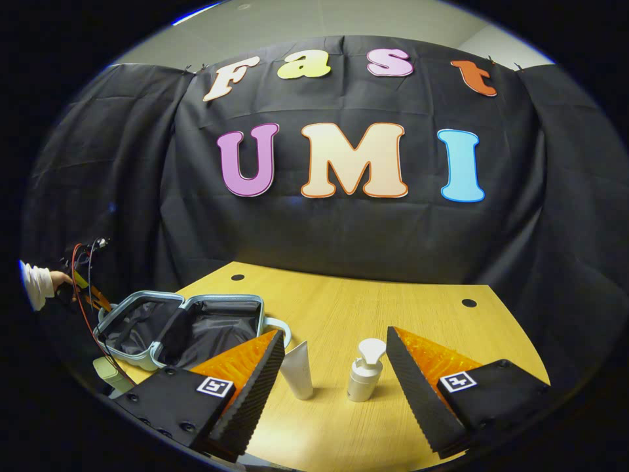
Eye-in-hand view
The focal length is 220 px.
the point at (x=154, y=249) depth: 80 cm
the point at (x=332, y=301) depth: 59 cm
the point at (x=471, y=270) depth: 60 cm
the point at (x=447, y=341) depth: 36 cm
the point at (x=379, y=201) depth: 64 cm
